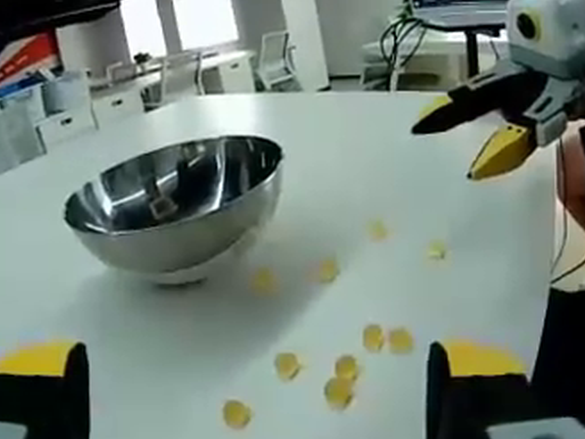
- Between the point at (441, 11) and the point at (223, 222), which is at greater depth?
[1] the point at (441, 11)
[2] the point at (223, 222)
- [1]
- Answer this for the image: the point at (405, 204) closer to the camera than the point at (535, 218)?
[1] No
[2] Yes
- [1]
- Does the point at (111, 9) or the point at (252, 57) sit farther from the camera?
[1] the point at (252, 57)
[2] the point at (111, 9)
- [2]
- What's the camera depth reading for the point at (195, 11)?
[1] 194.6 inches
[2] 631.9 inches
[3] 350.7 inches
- [1]
